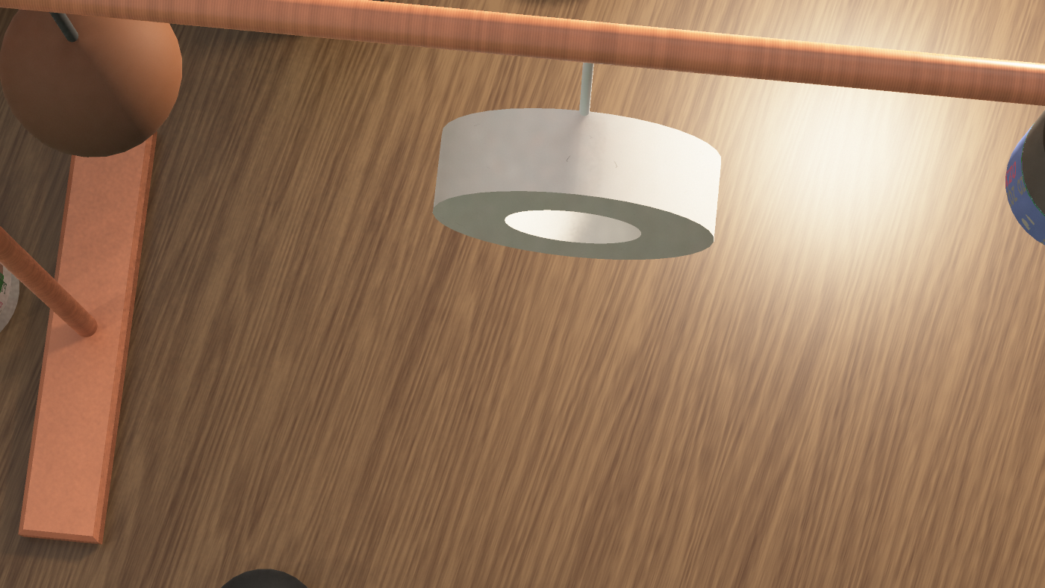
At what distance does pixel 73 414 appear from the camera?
867 mm

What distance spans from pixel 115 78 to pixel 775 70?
0.142 m

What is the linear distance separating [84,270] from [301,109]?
10.4 centimetres

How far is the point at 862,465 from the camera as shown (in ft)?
2.868

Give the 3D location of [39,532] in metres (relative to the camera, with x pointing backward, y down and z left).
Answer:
(-0.859, 0.088, 0.179)

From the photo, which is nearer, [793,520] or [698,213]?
[698,213]

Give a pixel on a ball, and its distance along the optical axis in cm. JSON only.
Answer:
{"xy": [89, 80], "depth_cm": 49.5}

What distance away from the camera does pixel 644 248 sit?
554 millimetres

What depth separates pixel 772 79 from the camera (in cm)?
46.0

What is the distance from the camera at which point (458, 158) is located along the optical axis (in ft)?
1.723

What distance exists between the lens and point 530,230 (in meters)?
0.553

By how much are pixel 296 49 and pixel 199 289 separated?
4.01 inches

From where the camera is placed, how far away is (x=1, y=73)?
1.661 ft

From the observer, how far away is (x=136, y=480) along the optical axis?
87.4 centimetres

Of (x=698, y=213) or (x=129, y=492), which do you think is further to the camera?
(x=129, y=492)

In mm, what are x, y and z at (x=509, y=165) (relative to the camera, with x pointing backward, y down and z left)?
(-514, -28, 3)

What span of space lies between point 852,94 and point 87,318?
0.305 m
